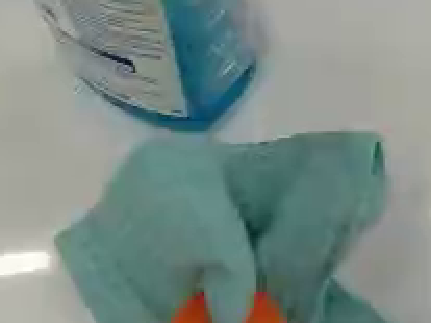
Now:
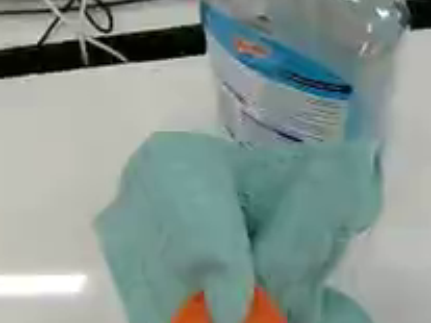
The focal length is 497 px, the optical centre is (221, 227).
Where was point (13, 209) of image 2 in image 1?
out of view
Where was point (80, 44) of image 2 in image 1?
out of view
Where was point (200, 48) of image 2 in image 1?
out of view
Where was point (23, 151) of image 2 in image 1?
out of view
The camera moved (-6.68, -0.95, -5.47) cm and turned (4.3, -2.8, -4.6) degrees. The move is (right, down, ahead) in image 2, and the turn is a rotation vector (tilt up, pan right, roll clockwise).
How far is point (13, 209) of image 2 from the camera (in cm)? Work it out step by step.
Match in image 1: out of view, so can't triangulate
Depth ≈ 34.8 cm
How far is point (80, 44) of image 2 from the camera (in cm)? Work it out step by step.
Match in image 1: out of view, so can't triangulate
Depth ≈ 40.2 cm
